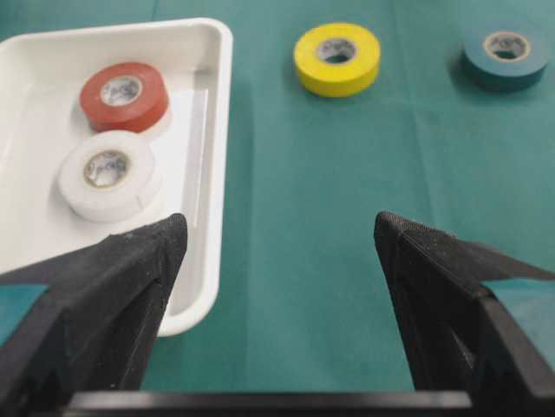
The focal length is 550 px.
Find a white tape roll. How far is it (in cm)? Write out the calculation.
Position in the image: (110, 178)
Edge pixels: (67, 201), (152, 154)
Size in pixels = √((152 − 67)² + (201 − 154)²) = 97 px
Real size ≈ 7.4 cm
Depth = focal length × real size ÷ size in pixels = 550 × 7.4 ÷ 97 = 42.0 cm
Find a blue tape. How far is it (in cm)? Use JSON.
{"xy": [506, 56], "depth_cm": 49.1}
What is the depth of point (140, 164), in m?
0.436
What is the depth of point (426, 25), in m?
0.526
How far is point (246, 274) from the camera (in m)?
0.396
